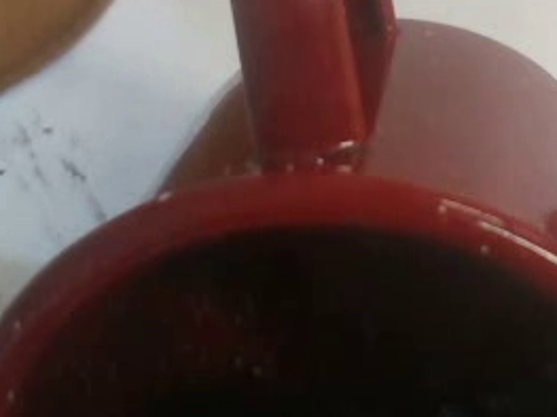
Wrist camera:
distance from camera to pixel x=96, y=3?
33.5 cm.
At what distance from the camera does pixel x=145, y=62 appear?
34.7 cm.
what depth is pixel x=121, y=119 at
34.7 cm.
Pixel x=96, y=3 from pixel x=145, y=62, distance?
2.2 cm.
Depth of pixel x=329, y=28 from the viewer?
13.7 cm.
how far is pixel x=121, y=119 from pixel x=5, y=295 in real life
5.5 cm.
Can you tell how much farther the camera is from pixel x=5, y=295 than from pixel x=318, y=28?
21.2 cm.
